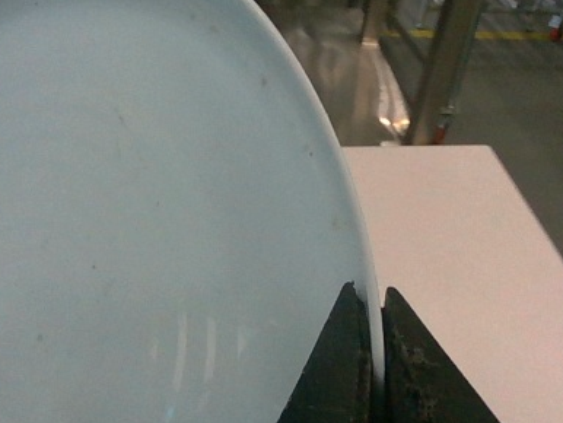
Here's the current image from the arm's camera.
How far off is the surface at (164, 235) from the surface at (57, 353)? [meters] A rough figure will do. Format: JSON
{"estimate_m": 0.04}

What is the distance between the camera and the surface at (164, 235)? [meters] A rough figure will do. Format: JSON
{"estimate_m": 0.13}

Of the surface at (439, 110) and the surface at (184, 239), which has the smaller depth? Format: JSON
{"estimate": "surface at (184, 239)"}

